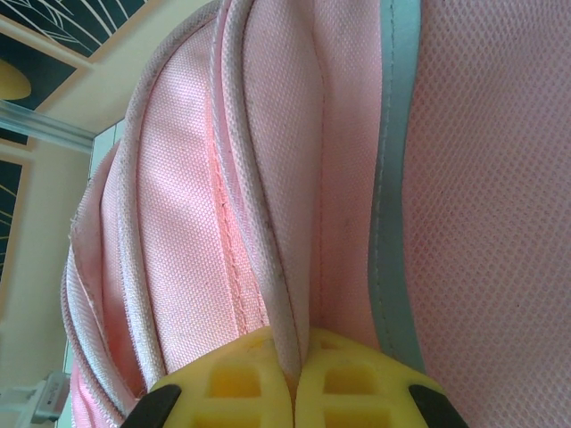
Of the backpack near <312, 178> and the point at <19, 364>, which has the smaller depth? backpack near <312, 178>
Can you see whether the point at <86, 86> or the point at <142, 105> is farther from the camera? point at <86, 86>
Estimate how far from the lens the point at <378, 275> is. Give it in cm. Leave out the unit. 8.9
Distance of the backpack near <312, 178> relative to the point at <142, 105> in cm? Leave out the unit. 6.0
